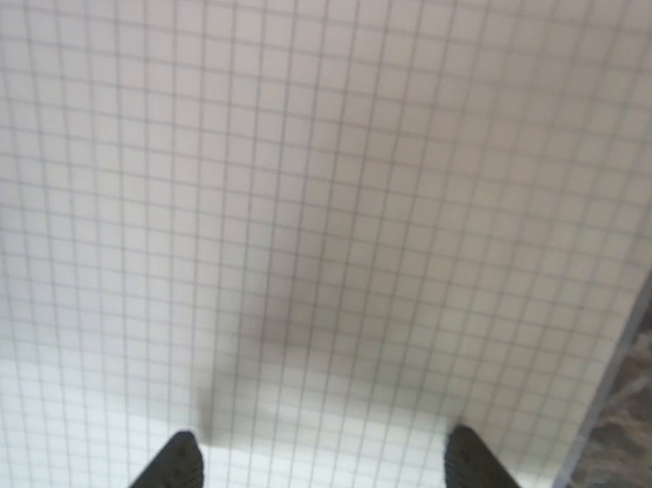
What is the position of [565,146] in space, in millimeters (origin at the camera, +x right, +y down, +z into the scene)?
(42, -16, 76)

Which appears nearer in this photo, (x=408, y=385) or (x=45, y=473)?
(x=408, y=385)

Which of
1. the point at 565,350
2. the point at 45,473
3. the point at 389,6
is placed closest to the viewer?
the point at 389,6

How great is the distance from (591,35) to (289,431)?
0.10 metres

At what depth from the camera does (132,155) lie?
0.269ft

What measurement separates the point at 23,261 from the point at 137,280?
26mm

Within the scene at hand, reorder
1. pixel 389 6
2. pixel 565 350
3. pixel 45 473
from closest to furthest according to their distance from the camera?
pixel 389 6
pixel 565 350
pixel 45 473

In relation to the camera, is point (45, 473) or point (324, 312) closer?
point (324, 312)

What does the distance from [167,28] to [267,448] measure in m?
0.09

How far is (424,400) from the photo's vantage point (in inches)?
3.89

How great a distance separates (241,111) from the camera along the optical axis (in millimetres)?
77

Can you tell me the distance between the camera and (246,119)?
7.8 cm

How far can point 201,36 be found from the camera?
7.3cm

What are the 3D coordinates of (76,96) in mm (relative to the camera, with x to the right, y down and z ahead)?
(-47, -26, 78)

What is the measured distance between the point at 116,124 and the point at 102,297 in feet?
0.12

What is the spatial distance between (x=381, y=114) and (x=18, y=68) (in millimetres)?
68

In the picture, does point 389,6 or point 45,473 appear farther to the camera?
point 45,473

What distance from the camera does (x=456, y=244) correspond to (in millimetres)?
84

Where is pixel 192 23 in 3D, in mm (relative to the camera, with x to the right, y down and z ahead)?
(-23, -36, 72)

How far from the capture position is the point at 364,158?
0.259ft

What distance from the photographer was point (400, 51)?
2.82 inches

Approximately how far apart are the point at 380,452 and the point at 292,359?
0.03 metres

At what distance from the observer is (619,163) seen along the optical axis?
0.250 feet
